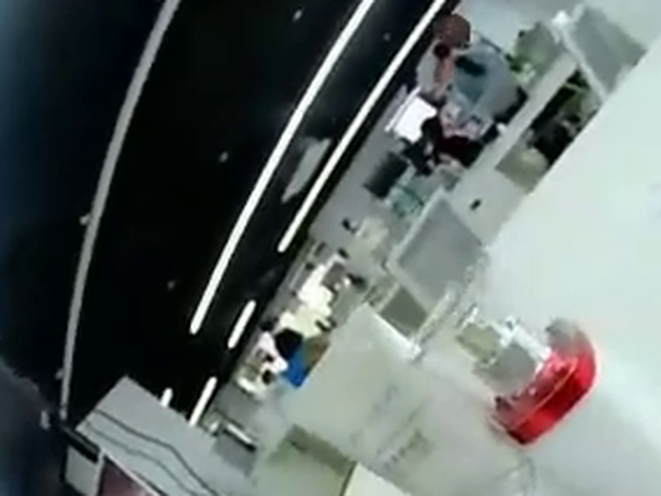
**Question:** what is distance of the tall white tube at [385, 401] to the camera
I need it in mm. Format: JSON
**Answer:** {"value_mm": 167}

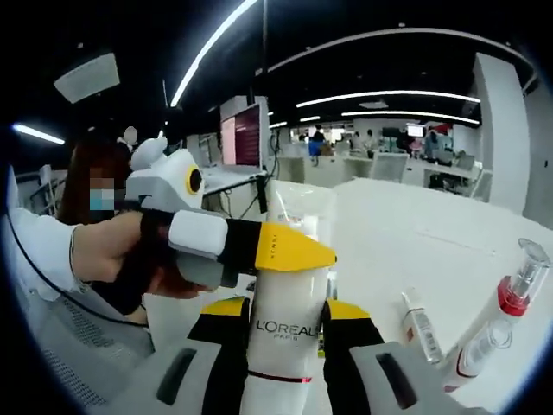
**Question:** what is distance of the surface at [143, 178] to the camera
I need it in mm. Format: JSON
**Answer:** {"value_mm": 107}

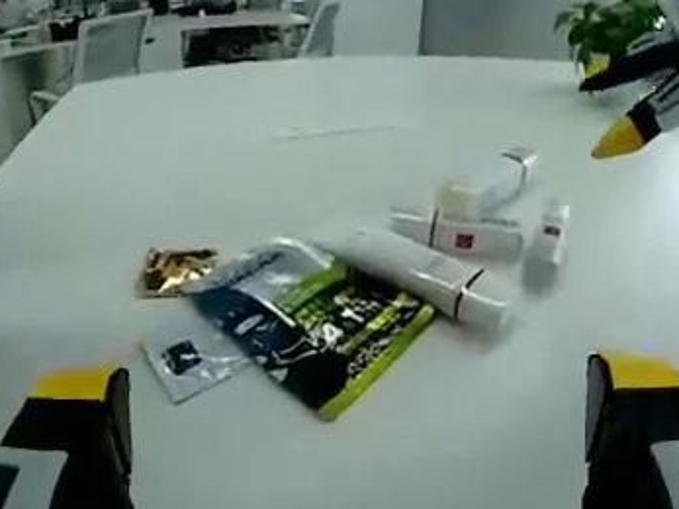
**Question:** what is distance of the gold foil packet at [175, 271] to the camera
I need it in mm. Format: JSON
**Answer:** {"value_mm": 334}

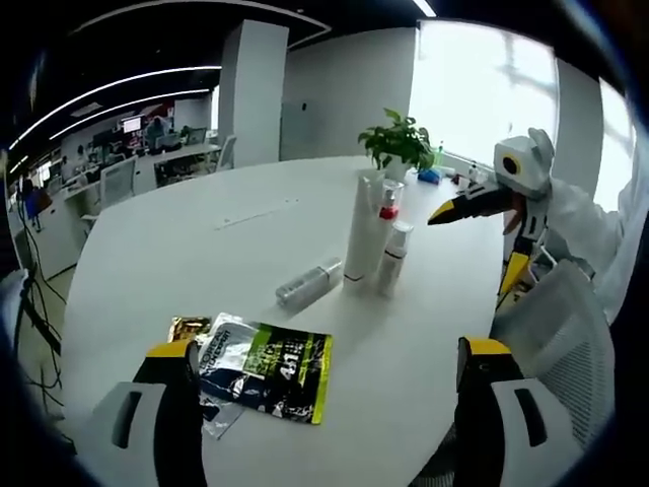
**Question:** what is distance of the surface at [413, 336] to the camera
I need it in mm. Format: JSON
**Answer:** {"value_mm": 264}

